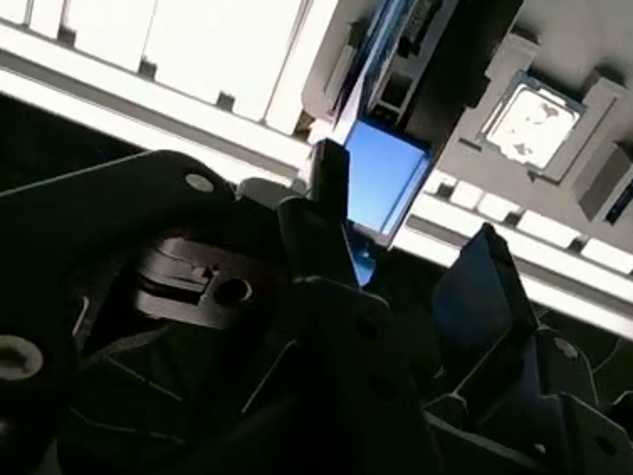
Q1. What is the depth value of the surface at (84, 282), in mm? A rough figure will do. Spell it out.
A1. Eighty-five millimetres.

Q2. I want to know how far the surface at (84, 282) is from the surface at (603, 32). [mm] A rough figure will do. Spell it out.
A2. Two hundred seventy-five millimetres.

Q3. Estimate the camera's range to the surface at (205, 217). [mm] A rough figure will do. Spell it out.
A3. One hundred five millimetres.

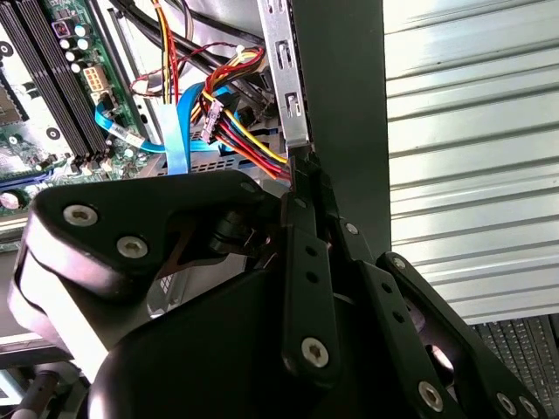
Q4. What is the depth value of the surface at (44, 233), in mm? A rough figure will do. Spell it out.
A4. Sixty-six millimetres.

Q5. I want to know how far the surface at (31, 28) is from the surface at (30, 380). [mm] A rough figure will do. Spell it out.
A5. Five hundred two millimetres.

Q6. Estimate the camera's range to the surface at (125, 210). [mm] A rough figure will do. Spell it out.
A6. Seventy-eight millimetres.

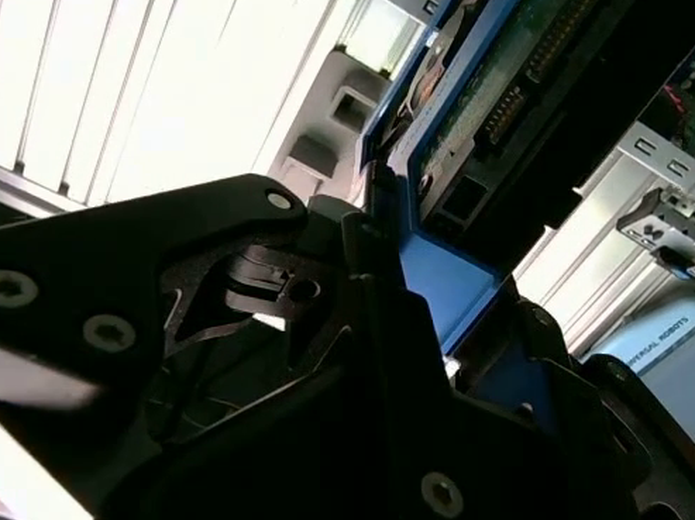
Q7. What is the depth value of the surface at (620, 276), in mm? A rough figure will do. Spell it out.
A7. Five hundred eight millimetres.

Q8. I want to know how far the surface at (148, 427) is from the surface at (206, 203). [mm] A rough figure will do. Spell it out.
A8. Forty-one millimetres.

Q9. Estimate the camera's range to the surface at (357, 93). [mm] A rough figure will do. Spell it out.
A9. Four hundred millimetres.

